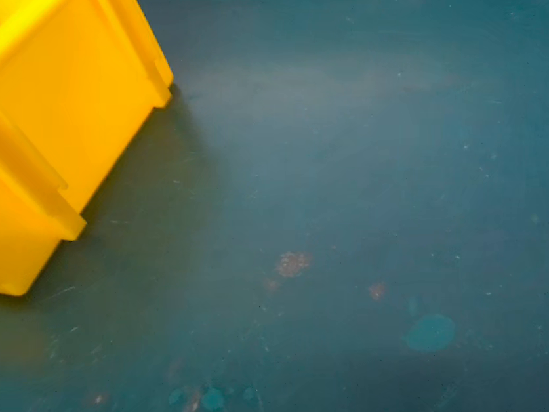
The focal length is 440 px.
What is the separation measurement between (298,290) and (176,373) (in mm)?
55

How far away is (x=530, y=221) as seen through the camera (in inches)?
7.33

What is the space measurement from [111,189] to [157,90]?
0.202 feet

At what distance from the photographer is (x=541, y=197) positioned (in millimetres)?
192

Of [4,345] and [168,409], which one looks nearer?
[168,409]

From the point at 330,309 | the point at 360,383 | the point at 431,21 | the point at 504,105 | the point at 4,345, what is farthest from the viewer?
the point at 431,21

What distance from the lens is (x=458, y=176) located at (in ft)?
0.700

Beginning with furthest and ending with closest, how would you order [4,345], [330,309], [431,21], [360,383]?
[431,21] → [4,345] → [330,309] → [360,383]

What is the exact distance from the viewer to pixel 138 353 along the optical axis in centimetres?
19.8

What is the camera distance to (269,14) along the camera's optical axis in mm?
349

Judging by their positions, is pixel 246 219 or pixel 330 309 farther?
pixel 246 219

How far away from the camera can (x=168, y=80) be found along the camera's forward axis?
0.300 meters

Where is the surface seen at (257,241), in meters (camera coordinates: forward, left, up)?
(0.219, 0.006, -0.016)

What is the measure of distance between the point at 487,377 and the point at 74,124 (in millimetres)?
211

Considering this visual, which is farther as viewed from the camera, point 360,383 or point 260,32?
point 260,32

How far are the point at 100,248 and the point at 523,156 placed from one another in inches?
8.39

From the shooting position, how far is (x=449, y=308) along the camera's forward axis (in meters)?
0.171

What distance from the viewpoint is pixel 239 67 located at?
0.312m

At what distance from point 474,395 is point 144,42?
0.237 metres

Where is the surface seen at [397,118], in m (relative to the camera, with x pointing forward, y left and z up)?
(0.250, -0.071, 0.047)

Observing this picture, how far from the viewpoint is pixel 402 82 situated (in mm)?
269

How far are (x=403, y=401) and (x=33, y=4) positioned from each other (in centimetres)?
21.4

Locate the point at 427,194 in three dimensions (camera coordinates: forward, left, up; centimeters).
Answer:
(21.1, -7.6, 0.6)
